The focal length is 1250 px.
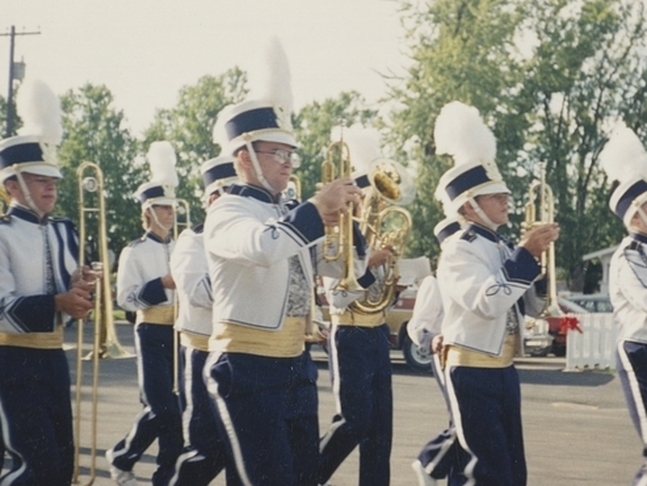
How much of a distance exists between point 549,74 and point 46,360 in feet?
138

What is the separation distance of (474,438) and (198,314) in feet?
7.11

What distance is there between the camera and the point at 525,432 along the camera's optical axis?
12.7 metres

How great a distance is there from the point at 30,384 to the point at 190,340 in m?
1.48

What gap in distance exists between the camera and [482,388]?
603 centimetres

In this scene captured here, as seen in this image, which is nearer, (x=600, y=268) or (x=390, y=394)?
(x=390, y=394)

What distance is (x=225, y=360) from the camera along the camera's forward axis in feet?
17.0

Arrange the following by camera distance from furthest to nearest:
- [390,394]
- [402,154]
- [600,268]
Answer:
[600,268] > [402,154] > [390,394]

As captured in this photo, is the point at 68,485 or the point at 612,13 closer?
the point at 68,485

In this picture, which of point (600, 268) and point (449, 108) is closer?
point (449, 108)

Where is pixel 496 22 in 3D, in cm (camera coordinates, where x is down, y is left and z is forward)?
(-767, -604, 4341)

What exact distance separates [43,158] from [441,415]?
28.4 feet

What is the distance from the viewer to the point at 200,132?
52183mm

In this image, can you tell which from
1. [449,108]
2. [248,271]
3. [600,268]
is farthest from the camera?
[600,268]

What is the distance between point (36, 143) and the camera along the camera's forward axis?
6595mm

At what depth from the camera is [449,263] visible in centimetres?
617

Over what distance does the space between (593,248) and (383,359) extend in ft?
136

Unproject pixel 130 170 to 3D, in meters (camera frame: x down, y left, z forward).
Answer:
(-2.78, 7.36, 48.26)

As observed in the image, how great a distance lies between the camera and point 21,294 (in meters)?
6.26

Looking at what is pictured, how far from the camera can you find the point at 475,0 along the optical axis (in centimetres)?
4356

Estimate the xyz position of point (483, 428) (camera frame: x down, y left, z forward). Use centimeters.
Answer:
(89, -77, 595)

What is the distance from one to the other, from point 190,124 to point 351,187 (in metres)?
47.3

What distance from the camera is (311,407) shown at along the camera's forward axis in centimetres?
529
